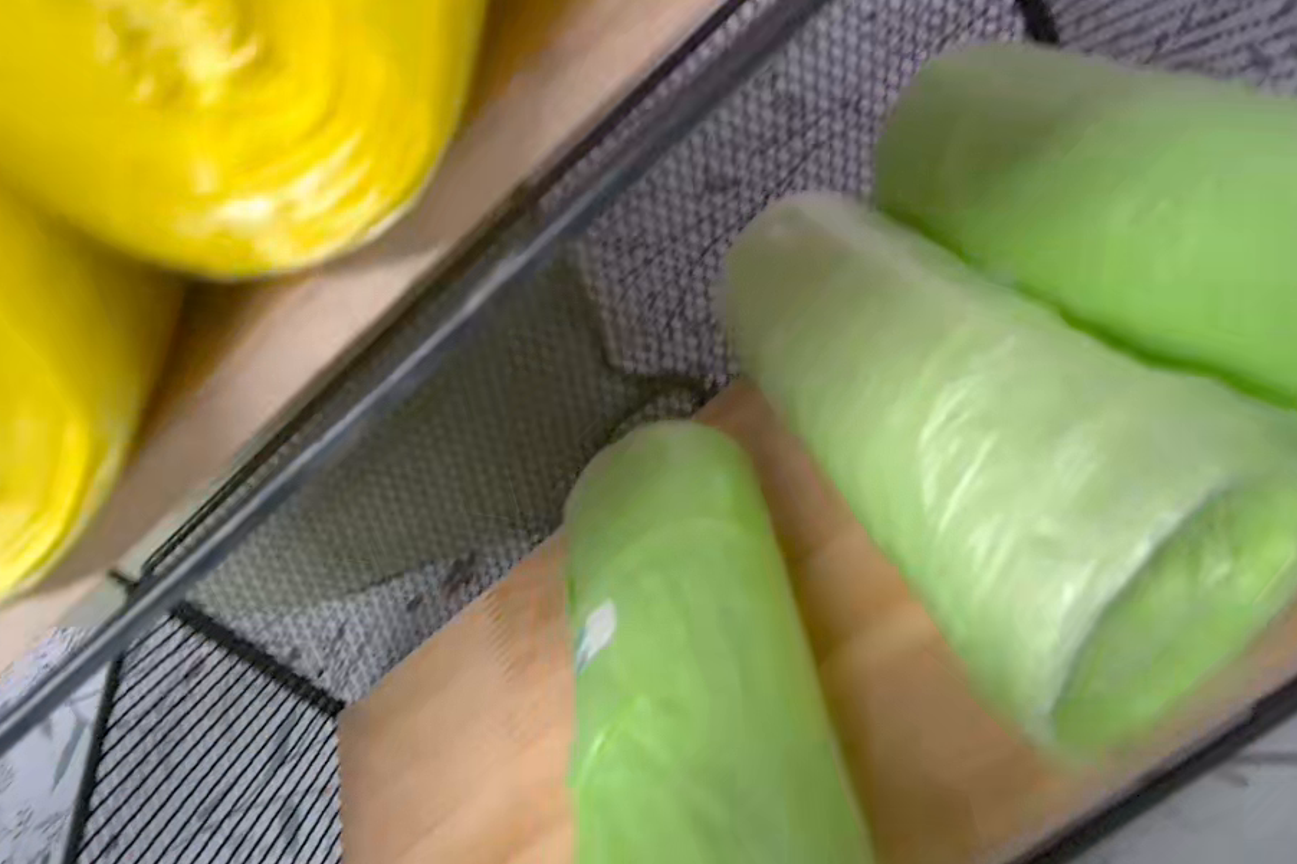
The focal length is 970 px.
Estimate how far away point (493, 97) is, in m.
0.09
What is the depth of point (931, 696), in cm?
19.8
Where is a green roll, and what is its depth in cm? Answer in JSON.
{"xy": [713, 805], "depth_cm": 15.9}
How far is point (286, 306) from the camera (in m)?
0.10
